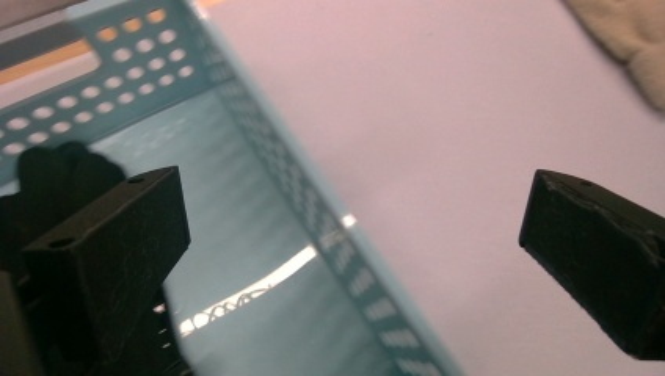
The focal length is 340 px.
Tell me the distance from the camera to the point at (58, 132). 0.227 m
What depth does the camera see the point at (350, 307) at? 0.205 m
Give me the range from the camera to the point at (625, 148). 0.260 m
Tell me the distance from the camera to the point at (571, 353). 0.203 m
